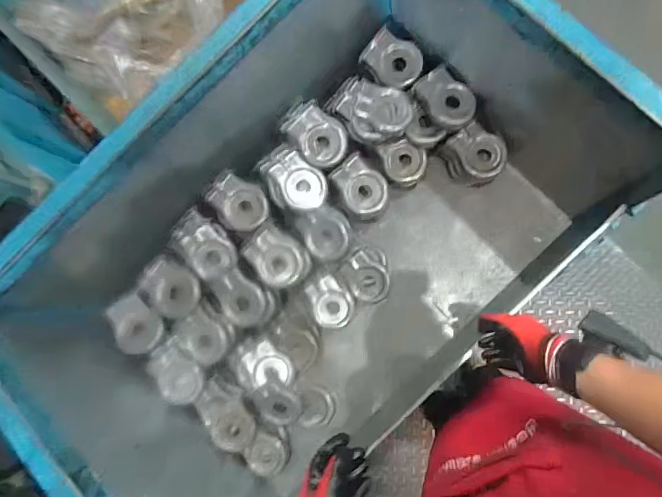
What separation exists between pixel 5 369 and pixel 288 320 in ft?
1.527

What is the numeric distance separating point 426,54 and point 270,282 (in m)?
0.571

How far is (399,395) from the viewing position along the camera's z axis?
2.834 feet

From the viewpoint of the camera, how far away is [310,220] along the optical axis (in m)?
0.854

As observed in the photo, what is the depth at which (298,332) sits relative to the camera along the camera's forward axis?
2.939 ft

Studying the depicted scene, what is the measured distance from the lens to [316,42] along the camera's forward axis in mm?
833

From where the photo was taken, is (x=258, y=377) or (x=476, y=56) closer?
(x=476, y=56)

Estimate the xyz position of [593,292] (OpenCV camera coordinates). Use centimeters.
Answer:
(39.8, 6.7, 56.6)

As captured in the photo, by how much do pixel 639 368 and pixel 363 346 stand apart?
60.5cm

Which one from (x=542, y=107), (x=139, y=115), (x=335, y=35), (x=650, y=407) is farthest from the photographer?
(x=335, y=35)

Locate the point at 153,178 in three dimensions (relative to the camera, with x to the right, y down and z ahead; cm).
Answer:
(-34.3, -13.3, 83.7)

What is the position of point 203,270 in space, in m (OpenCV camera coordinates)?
(-0.259, 0.049, 0.857)

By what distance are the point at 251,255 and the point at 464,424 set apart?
1.693 ft

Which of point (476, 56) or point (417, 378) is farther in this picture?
point (417, 378)

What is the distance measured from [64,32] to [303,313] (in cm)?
140.4

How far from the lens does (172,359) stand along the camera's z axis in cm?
86.2

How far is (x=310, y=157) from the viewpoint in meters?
0.829

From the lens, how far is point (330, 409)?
34.41 inches

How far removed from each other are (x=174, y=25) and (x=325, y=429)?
1.405 metres

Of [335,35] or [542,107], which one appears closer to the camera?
[542,107]

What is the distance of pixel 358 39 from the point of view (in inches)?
34.54

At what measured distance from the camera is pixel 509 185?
0.873 m

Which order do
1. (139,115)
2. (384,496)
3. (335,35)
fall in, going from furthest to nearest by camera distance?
(384,496) → (335,35) → (139,115)
